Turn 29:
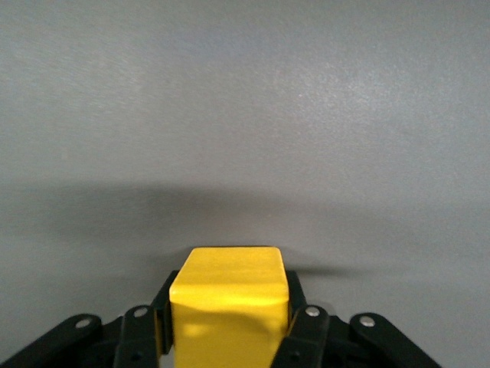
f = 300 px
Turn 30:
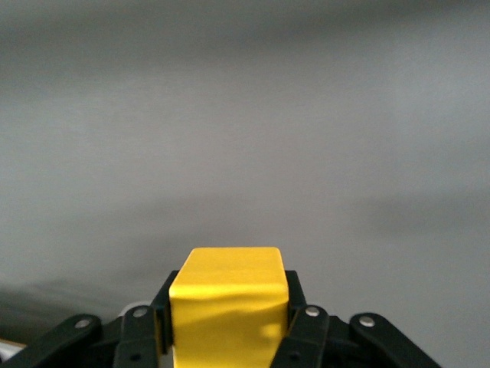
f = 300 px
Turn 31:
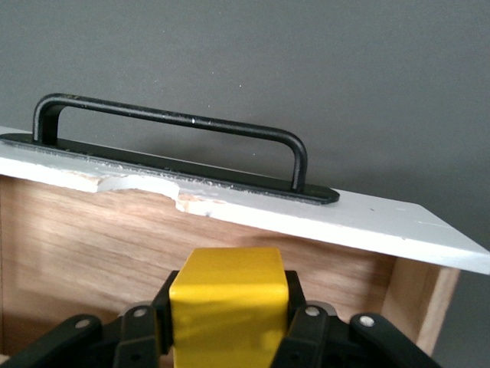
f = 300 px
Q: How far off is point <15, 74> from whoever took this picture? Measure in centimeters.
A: Approximately 32.3cm.
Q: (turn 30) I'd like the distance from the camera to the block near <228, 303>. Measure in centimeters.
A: Approximately 11.6cm.
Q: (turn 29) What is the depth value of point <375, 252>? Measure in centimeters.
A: Approximately 17.8cm.
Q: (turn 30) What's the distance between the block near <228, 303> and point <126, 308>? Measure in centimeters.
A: Approximately 44.6cm.
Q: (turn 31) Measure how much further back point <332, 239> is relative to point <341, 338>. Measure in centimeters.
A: Approximately 2.4cm.
